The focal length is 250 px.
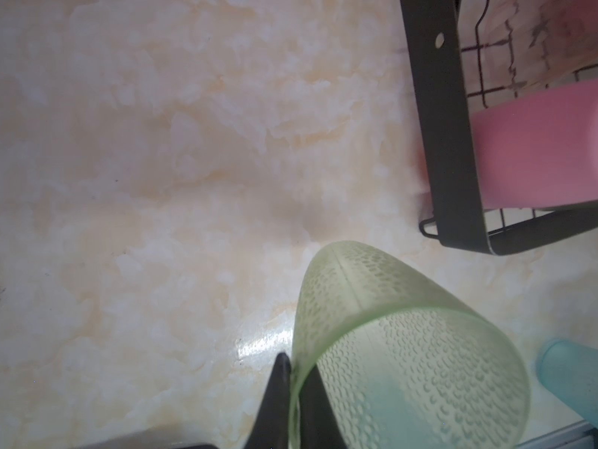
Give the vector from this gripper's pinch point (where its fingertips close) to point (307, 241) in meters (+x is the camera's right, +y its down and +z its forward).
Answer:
(0.011, -0.035, 0.144)

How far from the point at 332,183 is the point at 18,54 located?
267 mm

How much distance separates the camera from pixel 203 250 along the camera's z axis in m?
0.221

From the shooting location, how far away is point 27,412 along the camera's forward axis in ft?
0.664

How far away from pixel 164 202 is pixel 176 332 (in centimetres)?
10.8

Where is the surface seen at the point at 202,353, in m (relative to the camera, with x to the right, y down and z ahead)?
(-0.089, 0.110, 0.226)

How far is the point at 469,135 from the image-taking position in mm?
178

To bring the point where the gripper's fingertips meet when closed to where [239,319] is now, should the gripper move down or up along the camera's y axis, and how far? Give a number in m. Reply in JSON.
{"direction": "down", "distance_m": 0.031}

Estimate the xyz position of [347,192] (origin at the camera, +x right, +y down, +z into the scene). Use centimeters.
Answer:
(4.6, -2.9, 24.2)

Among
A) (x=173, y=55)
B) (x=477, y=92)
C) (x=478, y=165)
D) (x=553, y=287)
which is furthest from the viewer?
(x=553, y=287)

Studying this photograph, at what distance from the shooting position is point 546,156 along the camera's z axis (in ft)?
0.489

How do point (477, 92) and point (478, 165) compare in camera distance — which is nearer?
point (478, 165)

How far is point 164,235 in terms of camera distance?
0.703 ft

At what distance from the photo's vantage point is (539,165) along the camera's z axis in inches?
6.05

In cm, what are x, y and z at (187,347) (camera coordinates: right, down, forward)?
(-10.1, 10.4, 22.3)

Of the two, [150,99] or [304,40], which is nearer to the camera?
[150,99]

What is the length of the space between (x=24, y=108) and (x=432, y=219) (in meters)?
0.354

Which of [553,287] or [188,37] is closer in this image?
[188,37]

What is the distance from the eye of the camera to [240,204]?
0.737 feet

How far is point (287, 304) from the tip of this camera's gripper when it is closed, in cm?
14.6

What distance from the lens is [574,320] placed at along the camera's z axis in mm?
303

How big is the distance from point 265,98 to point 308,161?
64mm

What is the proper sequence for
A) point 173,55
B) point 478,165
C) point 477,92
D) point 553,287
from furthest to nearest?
1. point 553,287
2. point 477,92
3. point 173,55
4. point 478,165

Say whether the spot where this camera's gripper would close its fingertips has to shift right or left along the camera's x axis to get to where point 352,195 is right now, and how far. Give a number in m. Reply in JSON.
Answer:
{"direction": "right", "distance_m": 0.054}

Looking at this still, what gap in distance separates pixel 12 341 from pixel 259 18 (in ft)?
1.070

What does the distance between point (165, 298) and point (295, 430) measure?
188mm

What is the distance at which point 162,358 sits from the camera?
22.0cm
